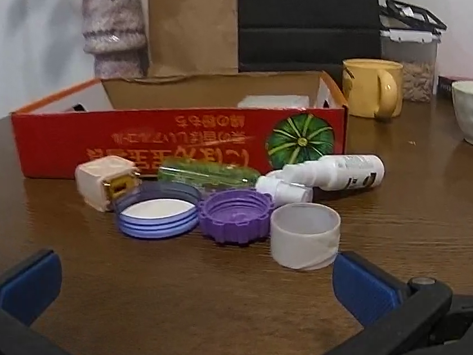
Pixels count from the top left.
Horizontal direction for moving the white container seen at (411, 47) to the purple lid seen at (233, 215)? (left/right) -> left
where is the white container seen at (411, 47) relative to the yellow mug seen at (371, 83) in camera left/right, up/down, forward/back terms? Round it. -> right: 5 inches / up: 3 inches / forward: 3 inches
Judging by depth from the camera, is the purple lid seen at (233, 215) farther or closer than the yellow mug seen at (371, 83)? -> closer
